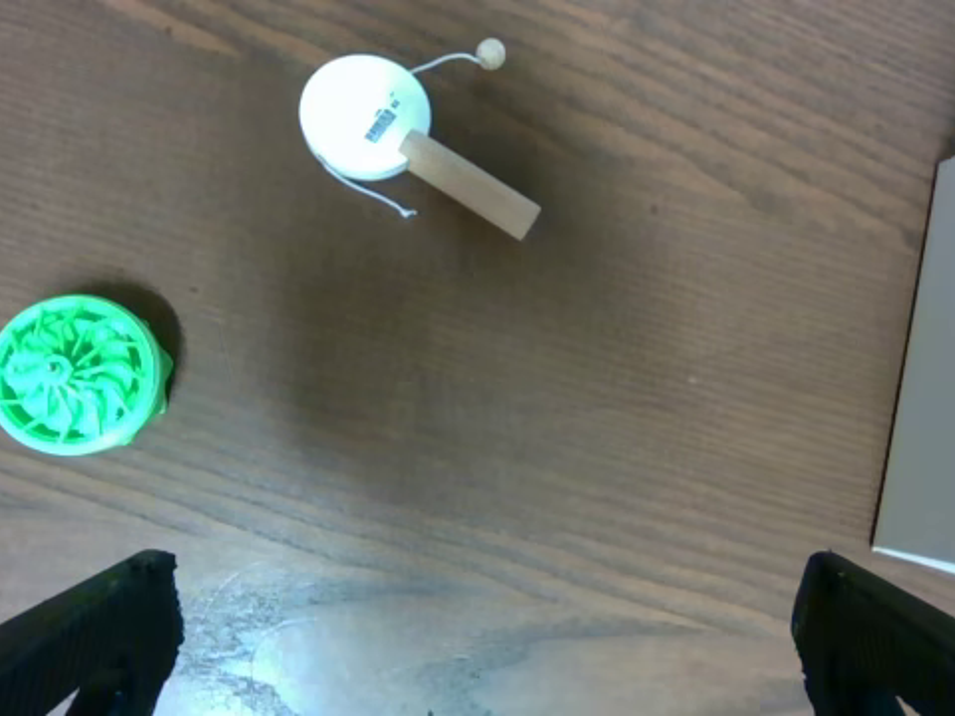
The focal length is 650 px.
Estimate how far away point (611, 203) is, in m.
0.272
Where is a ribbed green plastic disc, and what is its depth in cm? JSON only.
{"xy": [78, 360], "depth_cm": 20.6}
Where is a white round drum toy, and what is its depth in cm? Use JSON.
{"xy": [365, 102], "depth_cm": 24.5}
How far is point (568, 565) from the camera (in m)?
0.251
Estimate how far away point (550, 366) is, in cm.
25.9
